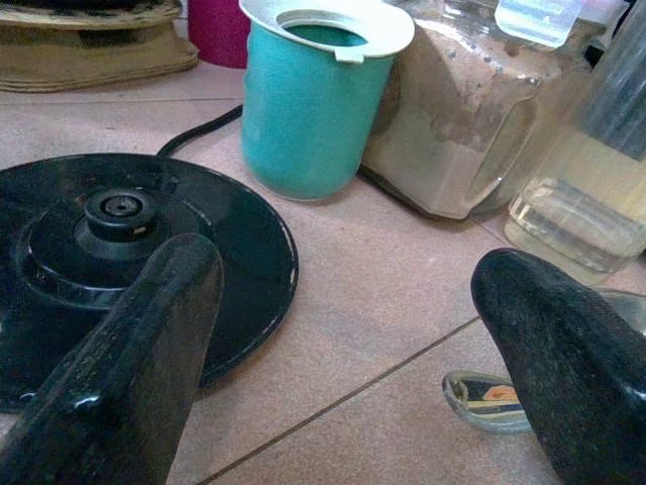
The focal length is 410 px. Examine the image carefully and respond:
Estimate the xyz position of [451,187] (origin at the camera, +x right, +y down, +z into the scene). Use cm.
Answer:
(7.6, -3.2, 24.6)

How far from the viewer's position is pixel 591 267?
258mm

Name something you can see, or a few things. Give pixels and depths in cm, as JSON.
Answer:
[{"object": "teal cup", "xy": [313, 101], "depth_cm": 20.6}]

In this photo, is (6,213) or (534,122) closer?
(6,213)

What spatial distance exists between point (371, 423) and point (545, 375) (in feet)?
0.309

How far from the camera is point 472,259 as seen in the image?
25.1 cm

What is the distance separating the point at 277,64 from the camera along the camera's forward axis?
0.200 m

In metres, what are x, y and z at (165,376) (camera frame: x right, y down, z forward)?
(-0.026, 0.022, 0.065)

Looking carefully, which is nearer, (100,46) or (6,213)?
(6,213)

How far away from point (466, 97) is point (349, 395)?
163 millimetres

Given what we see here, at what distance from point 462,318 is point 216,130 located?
210 mm

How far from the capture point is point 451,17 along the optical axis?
21.2 cm

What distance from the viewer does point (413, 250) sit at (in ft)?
0.801

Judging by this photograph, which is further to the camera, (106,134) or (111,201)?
(106,134)

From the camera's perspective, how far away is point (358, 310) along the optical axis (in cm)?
19.5

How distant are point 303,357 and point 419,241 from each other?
0.387 ft

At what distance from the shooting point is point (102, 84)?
316 millimetres

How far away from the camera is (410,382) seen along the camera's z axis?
17.0cm
